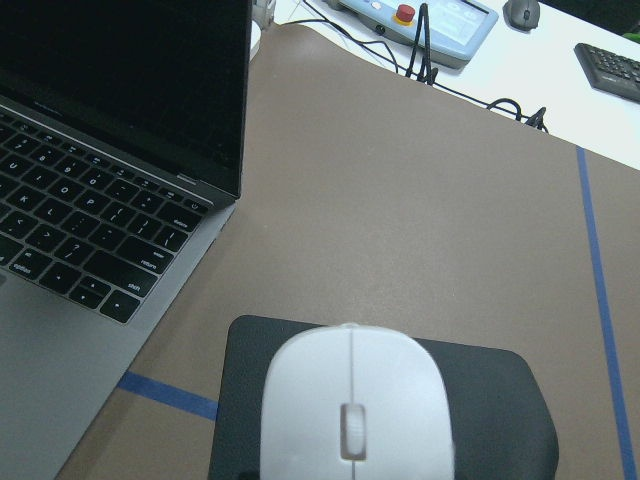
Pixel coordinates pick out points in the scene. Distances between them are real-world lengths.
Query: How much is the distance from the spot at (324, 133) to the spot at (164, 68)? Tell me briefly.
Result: Around 181 millimetres.
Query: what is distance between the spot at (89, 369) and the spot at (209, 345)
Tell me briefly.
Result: Around 65 millimetres, point to point.
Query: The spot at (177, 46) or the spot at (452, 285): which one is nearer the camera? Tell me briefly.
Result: Should be the spot at (177, 46).
